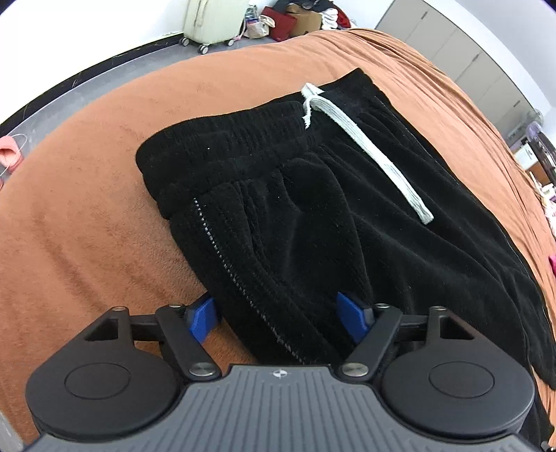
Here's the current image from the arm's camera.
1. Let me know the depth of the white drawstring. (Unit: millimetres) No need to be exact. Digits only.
241
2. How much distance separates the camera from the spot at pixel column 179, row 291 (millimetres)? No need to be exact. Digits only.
130
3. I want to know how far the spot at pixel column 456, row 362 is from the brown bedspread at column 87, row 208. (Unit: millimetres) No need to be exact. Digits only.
194
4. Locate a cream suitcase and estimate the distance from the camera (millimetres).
column 215, row 19, 1053 millimetres
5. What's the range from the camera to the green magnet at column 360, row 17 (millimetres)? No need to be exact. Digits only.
not in view
